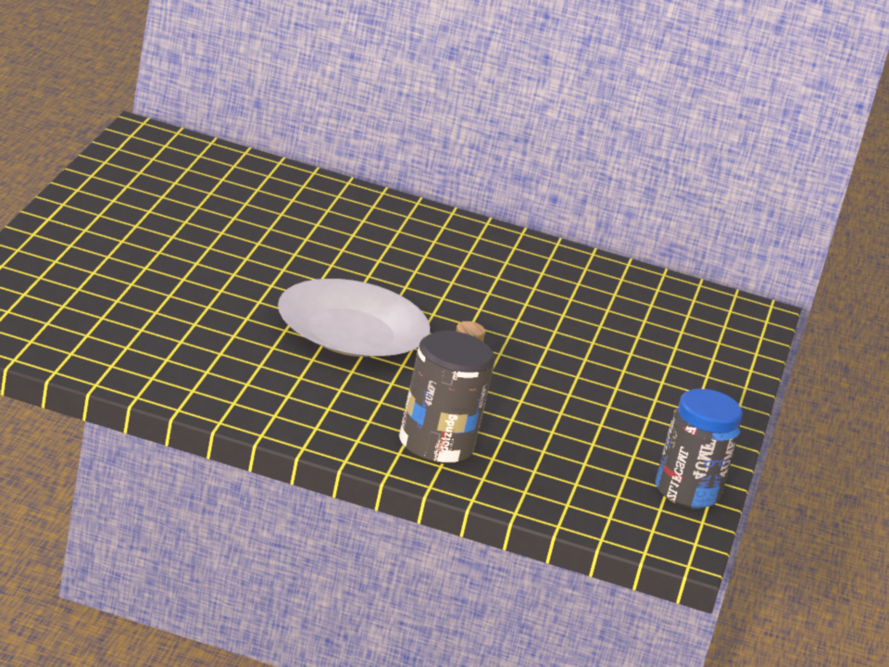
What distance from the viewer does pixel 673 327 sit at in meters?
2.819

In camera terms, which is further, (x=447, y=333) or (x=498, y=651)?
(x=498, y=651)

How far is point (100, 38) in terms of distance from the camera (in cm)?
512.1

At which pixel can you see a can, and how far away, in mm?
(446,396), 2429 mm

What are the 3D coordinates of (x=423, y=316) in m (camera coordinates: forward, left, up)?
(2.683, 0.022, 0.018)

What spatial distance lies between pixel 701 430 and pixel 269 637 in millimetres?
1102

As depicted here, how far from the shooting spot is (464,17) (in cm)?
295.5

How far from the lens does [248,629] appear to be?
11.136 feet

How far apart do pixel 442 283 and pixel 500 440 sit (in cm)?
32.0

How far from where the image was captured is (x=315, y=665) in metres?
3.393

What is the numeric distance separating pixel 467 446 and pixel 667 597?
0.799 feet

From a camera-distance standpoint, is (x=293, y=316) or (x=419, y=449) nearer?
(x=419, y=449)

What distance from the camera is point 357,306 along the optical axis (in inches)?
106.42

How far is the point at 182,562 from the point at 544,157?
0.780m

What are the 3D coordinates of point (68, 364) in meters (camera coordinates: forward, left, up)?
(2.494, 0.366, -0.030)

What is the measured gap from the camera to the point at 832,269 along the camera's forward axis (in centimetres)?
484.8

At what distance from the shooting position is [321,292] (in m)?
2.699

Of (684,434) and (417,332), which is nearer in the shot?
(684,434)
